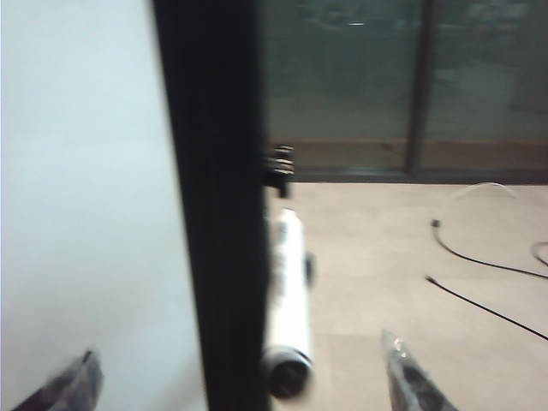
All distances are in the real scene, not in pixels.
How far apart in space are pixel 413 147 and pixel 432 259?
78.8cm

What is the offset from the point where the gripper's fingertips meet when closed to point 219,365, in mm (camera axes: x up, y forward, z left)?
(-43, 99, 21)

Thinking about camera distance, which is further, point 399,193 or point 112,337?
point 399,193

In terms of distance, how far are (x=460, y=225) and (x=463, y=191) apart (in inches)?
17.16

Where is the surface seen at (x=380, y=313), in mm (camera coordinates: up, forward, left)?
(-378, 1349, -351)

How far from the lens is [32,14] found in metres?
0.133

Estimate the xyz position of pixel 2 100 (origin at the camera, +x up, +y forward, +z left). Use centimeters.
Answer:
(3.9, 14.5, 10.3)

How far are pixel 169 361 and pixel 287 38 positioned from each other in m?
1.981

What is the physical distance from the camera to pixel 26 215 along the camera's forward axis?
0.546 ft

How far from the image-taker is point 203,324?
0.610 feet

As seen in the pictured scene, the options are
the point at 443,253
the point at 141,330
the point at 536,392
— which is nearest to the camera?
the point at 141,330

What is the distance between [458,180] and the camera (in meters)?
2.311

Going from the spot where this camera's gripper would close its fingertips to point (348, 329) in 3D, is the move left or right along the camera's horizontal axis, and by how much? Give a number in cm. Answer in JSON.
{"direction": "right", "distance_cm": 23.7}

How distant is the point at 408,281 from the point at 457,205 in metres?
0.809

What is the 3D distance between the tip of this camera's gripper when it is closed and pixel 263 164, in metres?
0.070

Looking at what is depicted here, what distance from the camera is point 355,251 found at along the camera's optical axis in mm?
1695

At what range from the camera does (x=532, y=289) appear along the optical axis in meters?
1.475

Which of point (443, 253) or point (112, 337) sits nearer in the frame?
point (112, 337)

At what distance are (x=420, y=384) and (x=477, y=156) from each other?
2.458 meters

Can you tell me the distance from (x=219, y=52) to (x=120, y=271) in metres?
0.111

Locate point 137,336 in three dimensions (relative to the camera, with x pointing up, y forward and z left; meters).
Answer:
(-0.066, 0.195, 0.071)

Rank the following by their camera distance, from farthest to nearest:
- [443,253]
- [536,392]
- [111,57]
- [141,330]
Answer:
[443,253], [536,392], [141,330], [111,57]

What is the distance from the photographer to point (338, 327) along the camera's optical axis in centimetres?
129.0

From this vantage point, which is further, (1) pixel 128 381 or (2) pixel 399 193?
(2) pixel 399 193

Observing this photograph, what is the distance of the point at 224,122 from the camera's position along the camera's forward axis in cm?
13.1

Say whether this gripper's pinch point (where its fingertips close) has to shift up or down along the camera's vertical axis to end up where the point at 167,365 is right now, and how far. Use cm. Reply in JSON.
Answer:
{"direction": "down", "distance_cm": 4.6}

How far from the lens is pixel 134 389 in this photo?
0.689 ft
